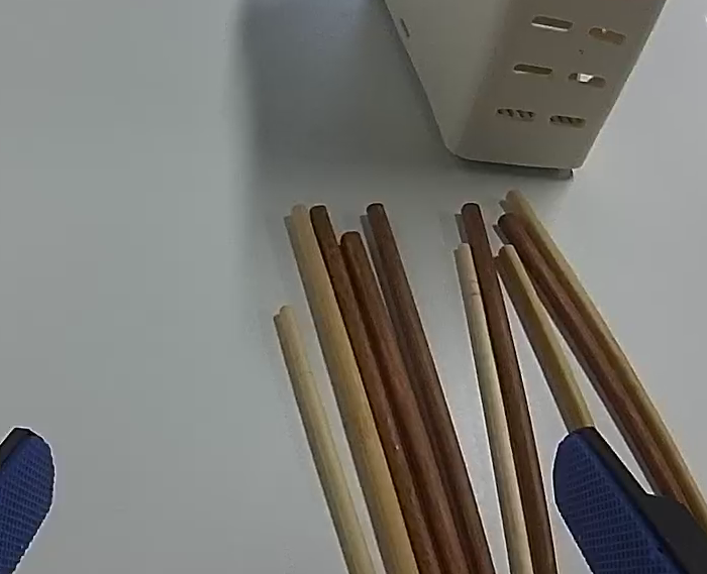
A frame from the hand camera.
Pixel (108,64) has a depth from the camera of 26.8 centimeters.
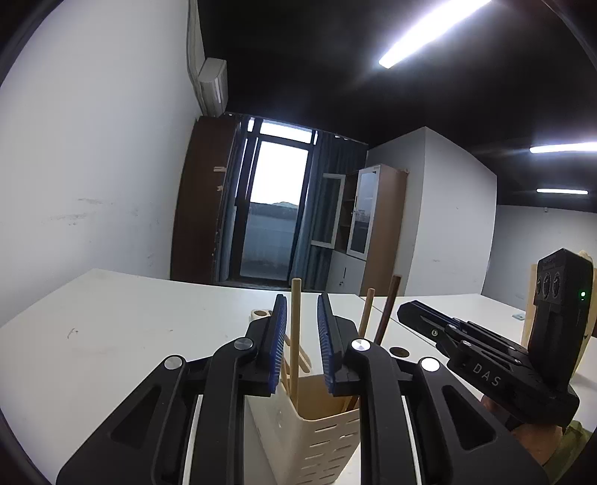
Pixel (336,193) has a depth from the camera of 311.1 centimeters.
